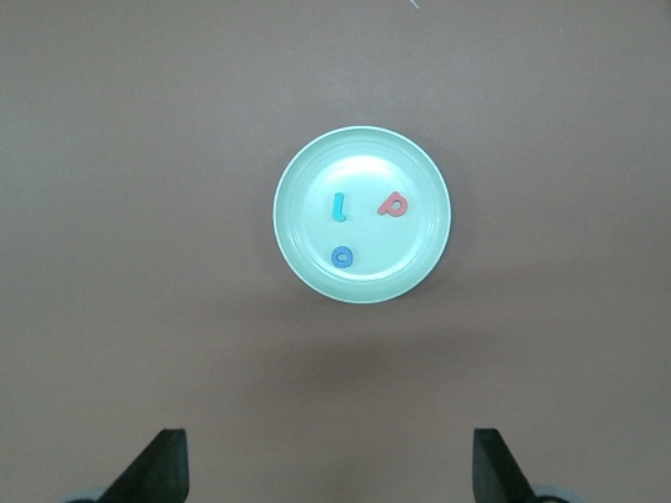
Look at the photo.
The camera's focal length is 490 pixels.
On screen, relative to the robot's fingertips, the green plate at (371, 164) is higher.
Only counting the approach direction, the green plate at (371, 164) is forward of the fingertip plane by 39.8 centimetres.
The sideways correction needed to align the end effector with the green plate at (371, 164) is 2.0 centimetres right.
